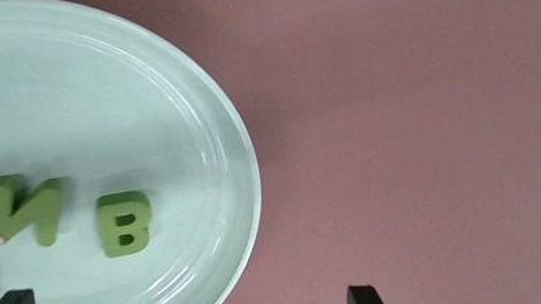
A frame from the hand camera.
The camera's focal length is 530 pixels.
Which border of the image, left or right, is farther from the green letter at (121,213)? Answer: right
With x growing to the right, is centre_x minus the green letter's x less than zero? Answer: no
